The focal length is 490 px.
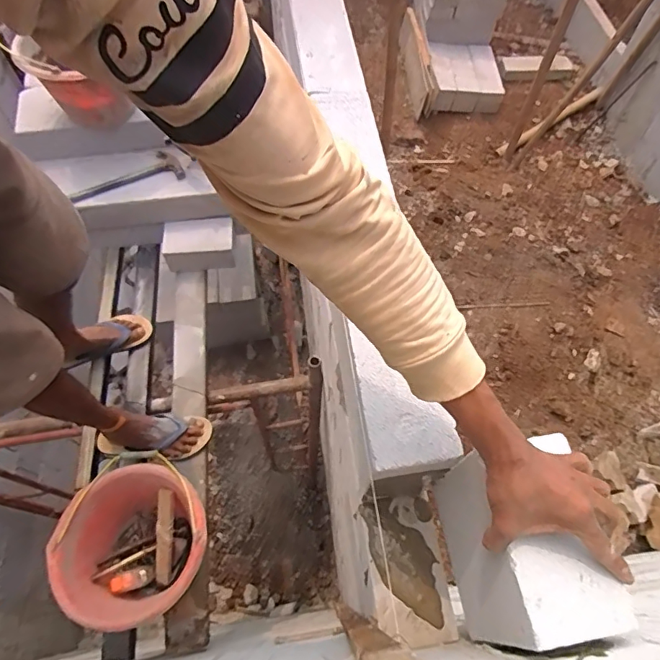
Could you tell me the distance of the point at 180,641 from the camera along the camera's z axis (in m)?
1.07

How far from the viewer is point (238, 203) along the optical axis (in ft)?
1.12

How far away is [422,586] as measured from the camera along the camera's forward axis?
645 mm

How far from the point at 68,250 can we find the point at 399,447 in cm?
70.5

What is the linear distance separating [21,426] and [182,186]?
0.84 m

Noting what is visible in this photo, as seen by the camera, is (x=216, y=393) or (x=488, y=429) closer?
(x=488, y=429)

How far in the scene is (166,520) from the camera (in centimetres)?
110.3

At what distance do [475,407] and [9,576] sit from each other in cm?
238.4

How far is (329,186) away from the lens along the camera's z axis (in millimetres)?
327

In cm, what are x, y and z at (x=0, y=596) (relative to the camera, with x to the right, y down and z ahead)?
(-128.8, 104.5, 197.0)

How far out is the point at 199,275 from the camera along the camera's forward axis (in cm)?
155.2

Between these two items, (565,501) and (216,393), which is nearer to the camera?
(565,501)

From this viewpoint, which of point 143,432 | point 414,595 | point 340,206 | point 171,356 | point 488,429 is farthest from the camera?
point 171,356

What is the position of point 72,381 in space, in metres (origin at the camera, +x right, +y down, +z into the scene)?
(-0.524, 0.105, 1.018)

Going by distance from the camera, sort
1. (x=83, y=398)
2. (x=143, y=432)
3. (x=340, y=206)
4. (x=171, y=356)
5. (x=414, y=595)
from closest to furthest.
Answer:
1. (x=340, y=206)
2. (x=414, y=595)
3. (x=83, y=398)
4. (x=143, y=432)
5. (x=171, y=356)

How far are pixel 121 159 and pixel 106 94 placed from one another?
237 mm

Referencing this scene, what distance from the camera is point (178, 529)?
1146mm

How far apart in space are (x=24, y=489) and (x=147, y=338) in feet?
3.40

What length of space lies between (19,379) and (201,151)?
0.67 meters

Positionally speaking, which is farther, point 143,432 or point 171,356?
point 171,356

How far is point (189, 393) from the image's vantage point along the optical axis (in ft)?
4.66

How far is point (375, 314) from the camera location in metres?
0.38

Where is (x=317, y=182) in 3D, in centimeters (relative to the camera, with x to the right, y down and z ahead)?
(-0.8, -9.6, 31.9)
